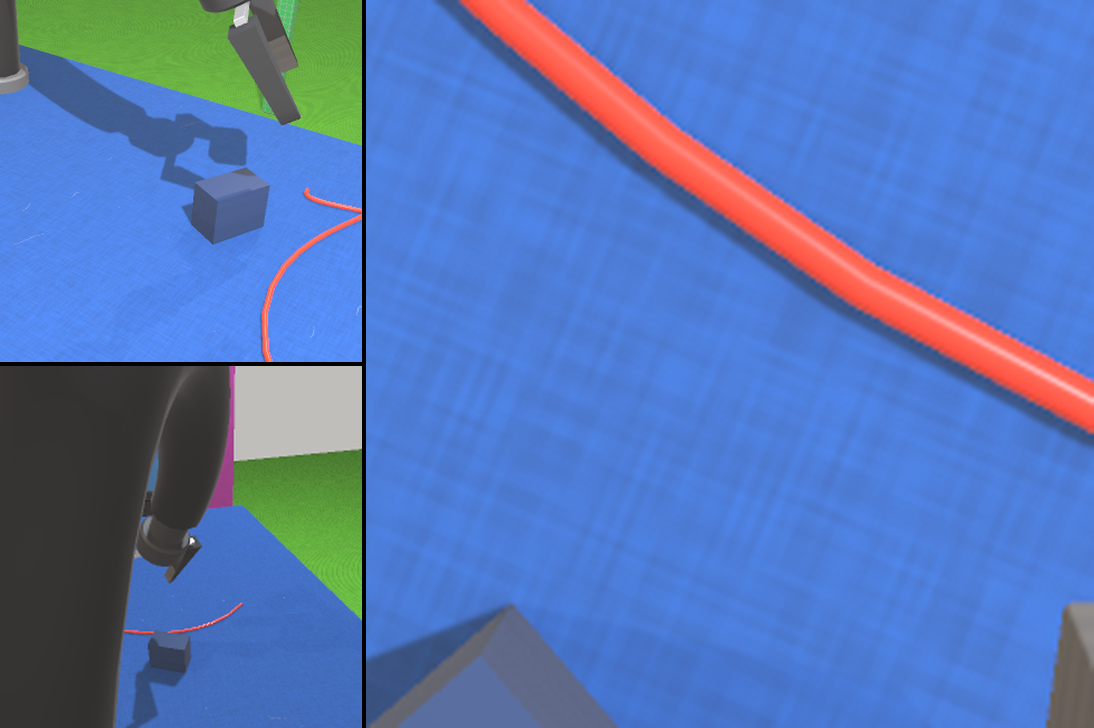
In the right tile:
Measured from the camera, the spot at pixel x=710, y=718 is 253 mm away.
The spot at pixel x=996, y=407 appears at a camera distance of 254 mm.
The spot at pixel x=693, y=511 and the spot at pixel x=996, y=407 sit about 34 mm from each other.
